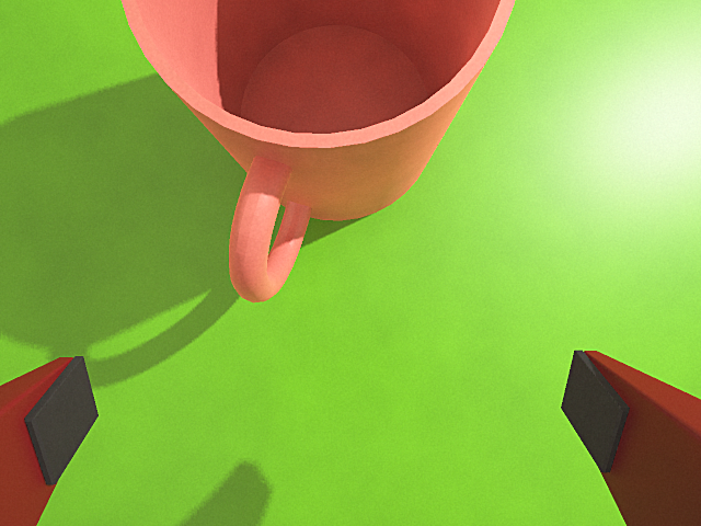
How do the mug located at (317, 92) and the spot at (446, 105) compare, which is closer to the camera?
the spot at (446, 105)
Please compare the spot at (478, 7) and the spot at (343, 354) and say which is nearer to the camera.
the spot at (478, 7)
please estimate depth for the spot at (336, 287)
(Unit: millimeters) Roughly is fine.
208 millimetres
Range to the spot at (298, 129) in millimeters? Roughly is fine.
208 millimetres
how far away is the spot at (168, 447) from the camera in this shot
(Unit: millimeters) Roughly is fine.
205 millimetres
